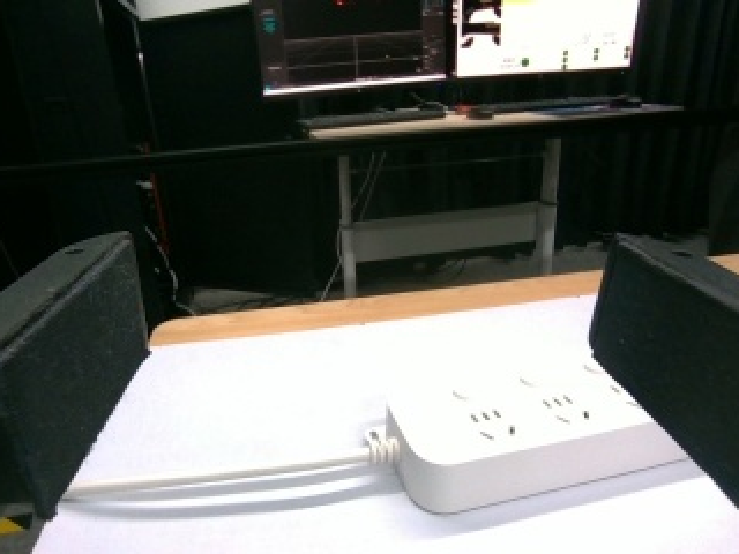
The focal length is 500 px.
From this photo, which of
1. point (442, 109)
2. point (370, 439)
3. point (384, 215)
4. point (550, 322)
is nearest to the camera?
point (370, 439)

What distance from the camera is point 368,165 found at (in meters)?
2.159

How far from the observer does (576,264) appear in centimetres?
238.1

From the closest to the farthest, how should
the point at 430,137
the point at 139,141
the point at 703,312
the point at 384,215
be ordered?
1. the point at 703,312
2. the point at 430,137
3. the point at 139,141
4. the point at 384,215

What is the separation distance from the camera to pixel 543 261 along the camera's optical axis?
1955 mm

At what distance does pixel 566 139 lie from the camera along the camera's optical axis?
2338 millimetres

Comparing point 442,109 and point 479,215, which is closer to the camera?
point 442,109

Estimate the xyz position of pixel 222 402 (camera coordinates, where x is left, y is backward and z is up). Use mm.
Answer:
(99, -331, -85)

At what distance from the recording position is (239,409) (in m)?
0.326

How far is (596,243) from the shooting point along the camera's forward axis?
2.535 metres

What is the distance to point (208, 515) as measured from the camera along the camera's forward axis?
241 mm

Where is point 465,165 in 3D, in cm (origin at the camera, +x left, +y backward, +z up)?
(-41.4, -223.1, 49.1)

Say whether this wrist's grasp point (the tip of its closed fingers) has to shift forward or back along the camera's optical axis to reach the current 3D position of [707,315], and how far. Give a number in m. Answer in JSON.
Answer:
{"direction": "back", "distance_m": 0.036}

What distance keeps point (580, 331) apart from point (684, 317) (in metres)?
0.354

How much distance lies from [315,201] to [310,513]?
1.781 m

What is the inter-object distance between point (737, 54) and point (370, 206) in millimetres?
1623

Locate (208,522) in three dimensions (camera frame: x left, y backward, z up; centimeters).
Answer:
(7.8, -23.7, -12.0)

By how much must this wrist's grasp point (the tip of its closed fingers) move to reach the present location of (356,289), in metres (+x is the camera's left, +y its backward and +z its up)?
(0.058, -1.963, -0.046)

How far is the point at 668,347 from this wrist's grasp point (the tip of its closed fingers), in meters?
0.055

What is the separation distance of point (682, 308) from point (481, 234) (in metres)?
1.885

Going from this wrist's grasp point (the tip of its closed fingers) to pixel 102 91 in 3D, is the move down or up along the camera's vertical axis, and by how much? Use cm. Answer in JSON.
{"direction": "up", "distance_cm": 49.6}

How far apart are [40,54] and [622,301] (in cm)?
140.1

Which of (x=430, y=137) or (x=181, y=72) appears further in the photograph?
(x=181, y=72)

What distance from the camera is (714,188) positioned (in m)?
1.446

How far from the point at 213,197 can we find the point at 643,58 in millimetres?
1876

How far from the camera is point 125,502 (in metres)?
0.248

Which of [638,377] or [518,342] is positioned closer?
[638,377]
